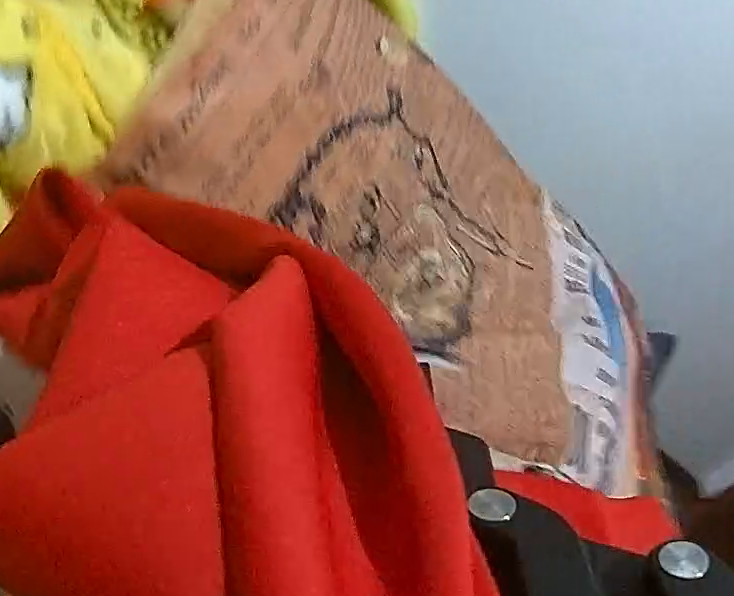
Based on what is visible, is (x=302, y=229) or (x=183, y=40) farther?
(x=302, y=229)

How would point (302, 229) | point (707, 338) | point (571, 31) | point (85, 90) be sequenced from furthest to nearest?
point (707, 338)
point (571, 31)
point (302, 229)
point (85, 90)

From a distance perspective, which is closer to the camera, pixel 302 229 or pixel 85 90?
pixel 85 90

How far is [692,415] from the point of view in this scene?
6.190 ft

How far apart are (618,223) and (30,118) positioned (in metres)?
1.438

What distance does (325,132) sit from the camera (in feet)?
1.288

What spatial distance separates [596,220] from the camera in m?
1.443

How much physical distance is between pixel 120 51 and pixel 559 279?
482 mm

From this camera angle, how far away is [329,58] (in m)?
0.408

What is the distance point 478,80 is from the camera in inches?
49.24

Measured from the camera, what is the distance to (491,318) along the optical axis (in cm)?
52.7

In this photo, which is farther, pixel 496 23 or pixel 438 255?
pixel 496 23

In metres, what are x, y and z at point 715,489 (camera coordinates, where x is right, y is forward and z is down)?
(1.350, 2.057, 0.792)

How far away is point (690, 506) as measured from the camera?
2094mm

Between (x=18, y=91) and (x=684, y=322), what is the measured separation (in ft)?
5.806

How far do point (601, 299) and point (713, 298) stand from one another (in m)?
1.184

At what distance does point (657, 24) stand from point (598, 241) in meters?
0.574

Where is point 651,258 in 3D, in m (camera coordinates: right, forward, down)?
(0.750, 1.498, -0.091)

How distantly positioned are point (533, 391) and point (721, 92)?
1.119 metres

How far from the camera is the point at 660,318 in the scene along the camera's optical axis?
1.624m

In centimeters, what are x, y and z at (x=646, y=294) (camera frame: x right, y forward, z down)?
(77.0, 157.6, 0.4)

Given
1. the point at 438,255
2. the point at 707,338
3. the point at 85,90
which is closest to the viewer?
the point at 85,90

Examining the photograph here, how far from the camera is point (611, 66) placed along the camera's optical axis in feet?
3.906
